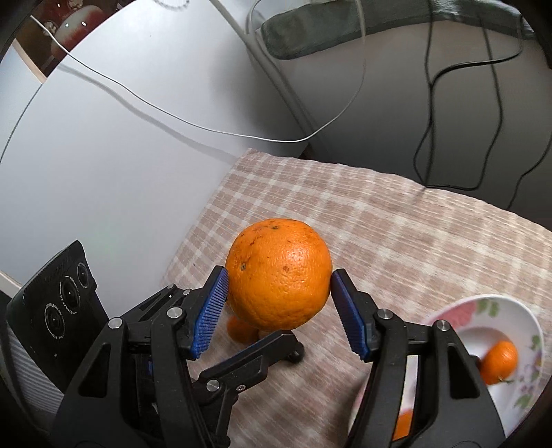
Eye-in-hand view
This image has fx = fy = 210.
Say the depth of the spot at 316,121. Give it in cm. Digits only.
42.9
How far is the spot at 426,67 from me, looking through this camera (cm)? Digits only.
16.8
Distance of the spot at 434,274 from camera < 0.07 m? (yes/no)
No.
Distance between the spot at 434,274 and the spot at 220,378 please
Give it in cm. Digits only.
18.8
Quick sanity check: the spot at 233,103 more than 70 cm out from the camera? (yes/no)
No.
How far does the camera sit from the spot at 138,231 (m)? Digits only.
0.305
